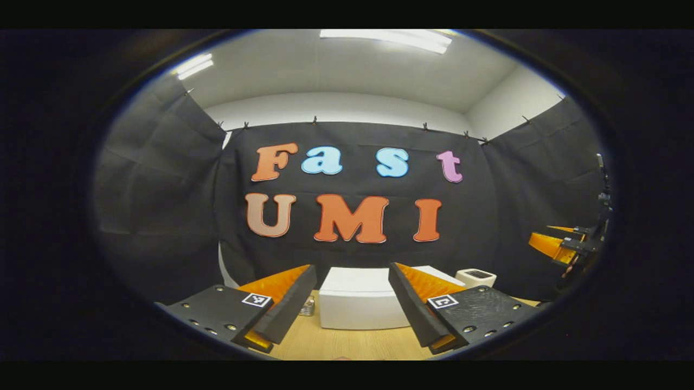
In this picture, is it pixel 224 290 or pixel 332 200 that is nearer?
pixel 224 290

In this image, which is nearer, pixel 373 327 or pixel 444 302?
pixel 444 302

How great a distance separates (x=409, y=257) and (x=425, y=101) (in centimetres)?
216.5

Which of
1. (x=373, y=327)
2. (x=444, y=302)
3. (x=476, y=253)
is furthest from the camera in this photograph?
(x=476, y=253)

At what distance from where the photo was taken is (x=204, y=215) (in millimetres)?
798

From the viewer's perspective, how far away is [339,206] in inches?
35.62

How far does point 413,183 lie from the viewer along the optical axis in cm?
89.4

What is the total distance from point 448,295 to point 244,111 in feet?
7.011

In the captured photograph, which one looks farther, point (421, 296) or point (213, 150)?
point (213, 150)

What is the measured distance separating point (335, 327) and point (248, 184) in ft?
3.222

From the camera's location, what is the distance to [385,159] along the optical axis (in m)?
0.987

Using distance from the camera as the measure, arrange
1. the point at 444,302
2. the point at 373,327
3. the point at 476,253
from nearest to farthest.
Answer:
1. the point at 444,302
2. the point at 373,327
3. the point at 476,253

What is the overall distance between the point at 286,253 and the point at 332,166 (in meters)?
0.616

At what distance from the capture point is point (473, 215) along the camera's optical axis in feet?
2.472

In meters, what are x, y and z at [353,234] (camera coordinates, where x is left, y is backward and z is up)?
(-0.024, -0.871, -0.218)

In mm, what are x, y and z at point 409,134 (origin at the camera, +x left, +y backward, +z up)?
(-404, -1039, 482)

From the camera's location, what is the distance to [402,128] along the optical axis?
3.490 ft

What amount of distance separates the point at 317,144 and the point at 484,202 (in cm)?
106.9

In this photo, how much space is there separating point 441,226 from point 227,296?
885 mm

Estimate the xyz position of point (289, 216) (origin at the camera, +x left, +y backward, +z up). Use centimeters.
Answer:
(32.0, -90.0, -11.7)

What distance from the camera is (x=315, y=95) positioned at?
1.589 meters

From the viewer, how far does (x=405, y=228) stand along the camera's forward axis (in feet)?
2.690

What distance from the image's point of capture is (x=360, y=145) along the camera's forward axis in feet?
3.303
